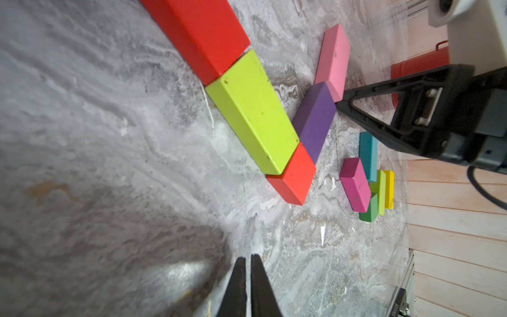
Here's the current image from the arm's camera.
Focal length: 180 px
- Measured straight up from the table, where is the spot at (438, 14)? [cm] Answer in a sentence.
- Its height is 7.4 centimetres.
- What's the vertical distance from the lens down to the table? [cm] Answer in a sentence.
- It's 8.1 centimetres up.
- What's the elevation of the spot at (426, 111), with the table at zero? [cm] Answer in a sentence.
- It's 6.8 centimetres up.
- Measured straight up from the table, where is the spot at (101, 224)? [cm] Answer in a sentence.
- Its height is 0.0 centimetres.
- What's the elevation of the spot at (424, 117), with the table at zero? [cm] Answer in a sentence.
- It's 6.7 centimetres up.
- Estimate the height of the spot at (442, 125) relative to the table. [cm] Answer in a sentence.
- It's 7.7 centimetres up.
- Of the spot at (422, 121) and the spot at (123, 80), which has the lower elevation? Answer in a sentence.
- It's the spot at (123, 80).
